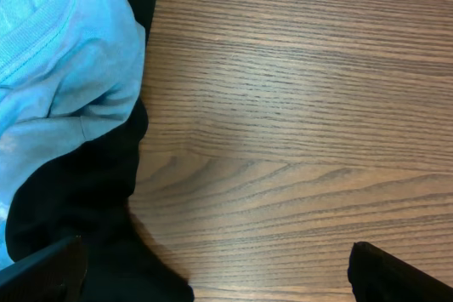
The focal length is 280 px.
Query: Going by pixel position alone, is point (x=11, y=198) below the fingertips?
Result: No.
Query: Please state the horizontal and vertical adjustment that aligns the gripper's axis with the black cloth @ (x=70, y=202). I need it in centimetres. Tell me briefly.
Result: Go 10.6 centimetres to the left and 4.6 centimetres down.
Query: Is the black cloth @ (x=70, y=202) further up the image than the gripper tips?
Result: Yes.
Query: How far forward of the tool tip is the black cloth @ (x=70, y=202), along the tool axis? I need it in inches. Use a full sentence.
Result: The fingertips would draw level with the black cloth @ (x=70, y=202) after a forward move of 3.5 inches.
